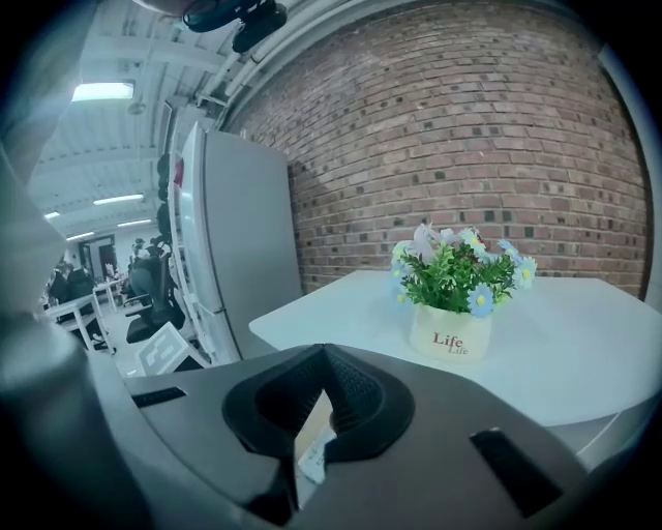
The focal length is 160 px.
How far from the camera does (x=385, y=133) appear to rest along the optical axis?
567 mm

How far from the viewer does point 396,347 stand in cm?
22.9

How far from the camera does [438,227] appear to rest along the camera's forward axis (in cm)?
55.6

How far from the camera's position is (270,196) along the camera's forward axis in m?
0.772

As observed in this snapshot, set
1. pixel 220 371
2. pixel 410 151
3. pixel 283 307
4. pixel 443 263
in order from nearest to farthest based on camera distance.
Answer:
pixel 220 371
pixel 443 263
pixel 283 307
pixel 410 151

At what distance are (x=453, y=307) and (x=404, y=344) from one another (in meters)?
0.107

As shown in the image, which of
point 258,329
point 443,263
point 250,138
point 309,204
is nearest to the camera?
point 443,263

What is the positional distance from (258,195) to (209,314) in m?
0.629

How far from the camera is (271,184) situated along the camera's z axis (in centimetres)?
77.0

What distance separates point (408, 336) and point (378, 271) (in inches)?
19.47

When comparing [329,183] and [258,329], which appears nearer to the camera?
[258,329]

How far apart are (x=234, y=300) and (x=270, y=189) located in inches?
23.39

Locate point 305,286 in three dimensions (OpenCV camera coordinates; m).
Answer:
(-0.167, 0.141, 1.057)

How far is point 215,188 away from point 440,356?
0.857 m

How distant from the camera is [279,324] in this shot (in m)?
0.346

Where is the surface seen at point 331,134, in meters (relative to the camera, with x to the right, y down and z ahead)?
(0.008, -0.717, 0.705)

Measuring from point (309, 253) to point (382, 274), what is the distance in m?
0.483

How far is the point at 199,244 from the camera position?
509 mm

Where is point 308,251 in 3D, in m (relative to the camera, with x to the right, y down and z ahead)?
(-0.134, -0.091, 0.970)

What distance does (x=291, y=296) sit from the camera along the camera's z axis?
0.926m

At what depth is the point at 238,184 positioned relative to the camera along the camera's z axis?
617 millimetres

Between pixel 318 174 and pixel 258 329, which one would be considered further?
pixel 318 174

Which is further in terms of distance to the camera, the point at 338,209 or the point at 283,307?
the point at 338,209
